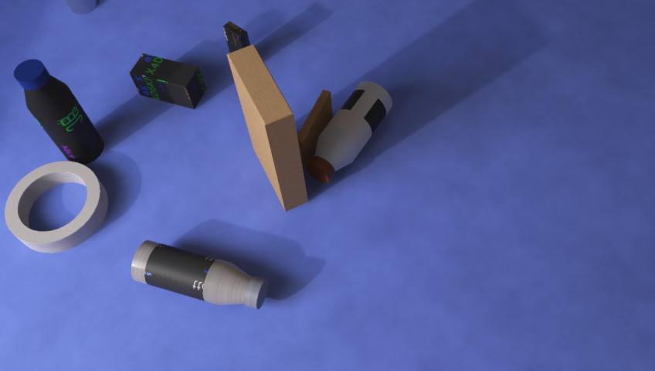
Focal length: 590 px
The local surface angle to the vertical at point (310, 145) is 0°.
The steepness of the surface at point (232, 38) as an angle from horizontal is 89°.
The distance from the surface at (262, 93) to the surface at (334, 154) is 13.5 cm.
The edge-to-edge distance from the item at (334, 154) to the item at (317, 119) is 0.5 cm.
